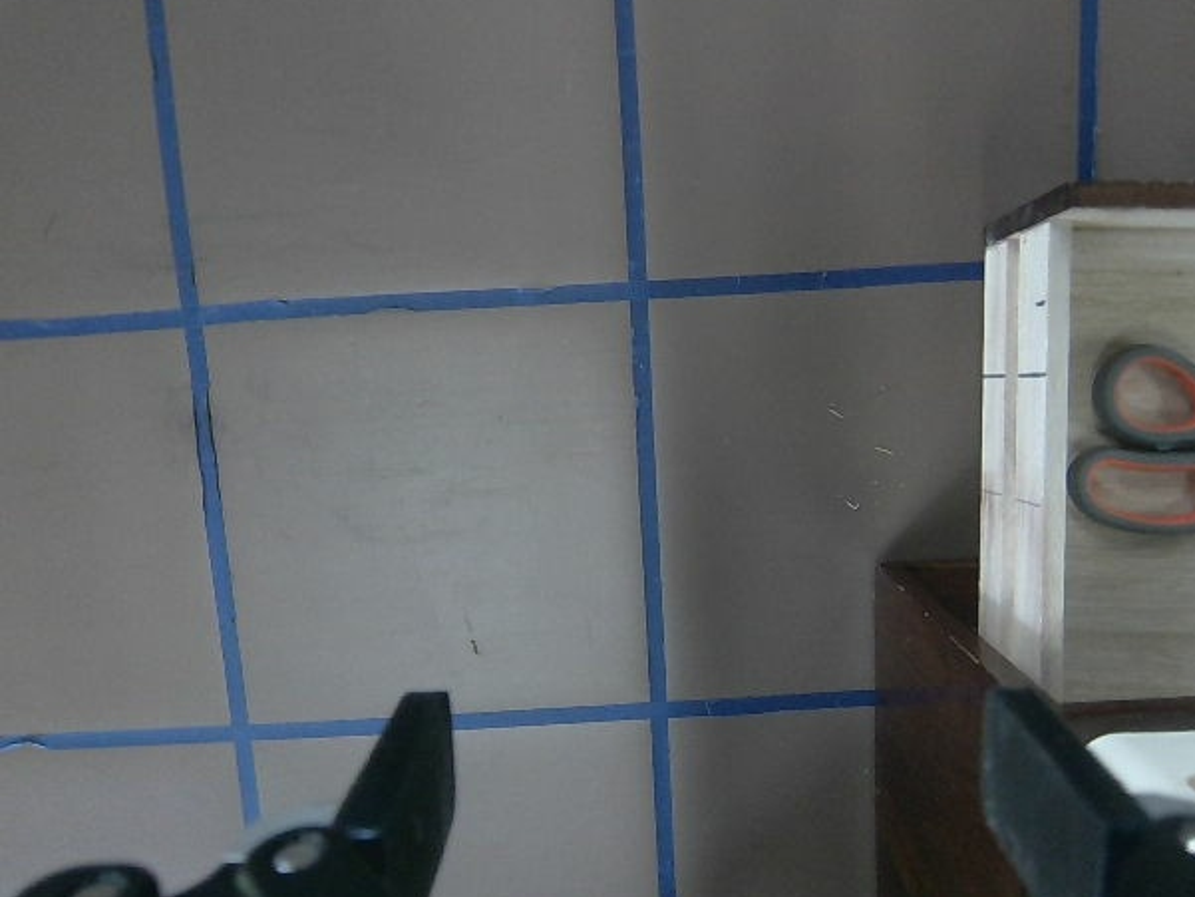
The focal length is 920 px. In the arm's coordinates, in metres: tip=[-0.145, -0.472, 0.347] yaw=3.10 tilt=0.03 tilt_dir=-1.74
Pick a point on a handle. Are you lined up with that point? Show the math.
Handle: pixel (1186, 492)
Where the gripper would land: (662, 504)
Error right in the image ≈ 0.215 m
Error up in the image ≈ 0.022 m
Image right, in the arm's axes = (cos(yaw), sin(yaw)) = (cos(3.10), sin(3.10)) = (-0.999, 0.042)
Image up, in the arm's axes = (-sin(yaw), cos(yaw)) = (-0.042, -0.999)
Move = error right × image right + error up × image up = 0.215 × (-0.999, 0.042) + 0.022 × (-0.042, -0.999) = (-0.216, -0.013) m
Target = tip + move = (-0.145, -0.472) + (-0.216, -0.013) = (-0.361, -0.485) m
Distance to move = √((-0.216)² + (-0.013)²) = 0.216 m
Lined up (within 0.02 m)? 0.216 ≥ 0.02, so no
